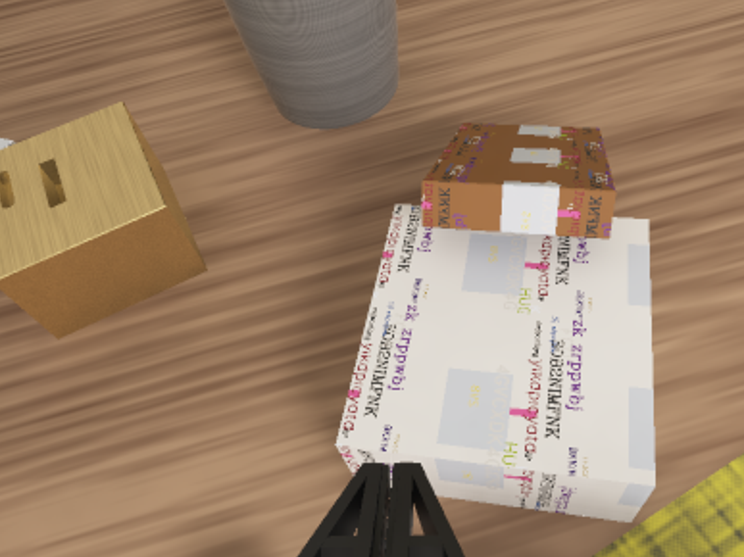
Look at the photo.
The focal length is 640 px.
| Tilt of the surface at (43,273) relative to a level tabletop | 89° |
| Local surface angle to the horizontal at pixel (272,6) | 89° |
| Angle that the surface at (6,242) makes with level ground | 0° |
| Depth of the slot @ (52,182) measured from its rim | 1.5cm |
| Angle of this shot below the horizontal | 53° |
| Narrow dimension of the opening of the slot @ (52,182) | 0.8cm |
